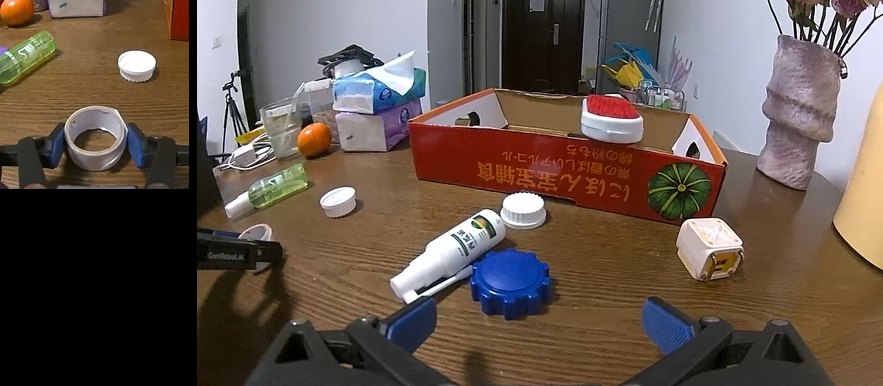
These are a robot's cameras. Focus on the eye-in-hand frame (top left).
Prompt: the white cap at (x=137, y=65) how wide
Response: 40 millimeters

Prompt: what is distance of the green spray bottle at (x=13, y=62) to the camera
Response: 224 millimeters

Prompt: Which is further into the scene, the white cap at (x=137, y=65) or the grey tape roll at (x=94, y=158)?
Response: the white cap

